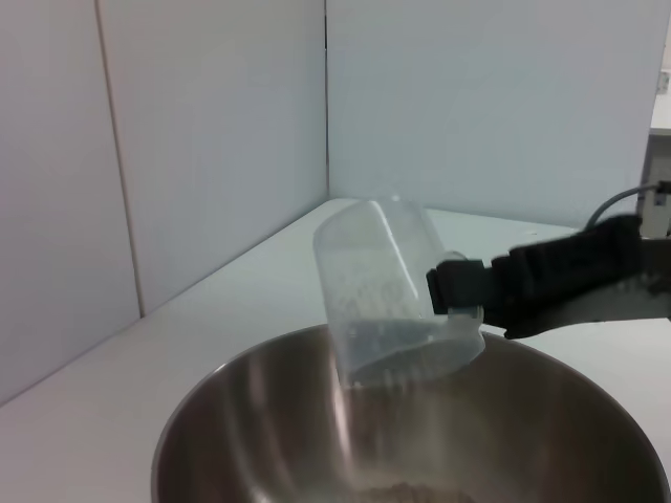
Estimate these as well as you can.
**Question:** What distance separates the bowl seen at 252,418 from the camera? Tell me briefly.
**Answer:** Looks like 35.6 cm.

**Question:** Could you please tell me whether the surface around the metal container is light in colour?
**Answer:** Yes, the surface around it is white.

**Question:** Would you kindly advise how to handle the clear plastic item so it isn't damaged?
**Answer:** Grip it gently, without squeezing hard.

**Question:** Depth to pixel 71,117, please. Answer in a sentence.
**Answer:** The depth is 47.0 cm.

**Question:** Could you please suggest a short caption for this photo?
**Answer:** Gripper holding a clear cup over a metal bowl

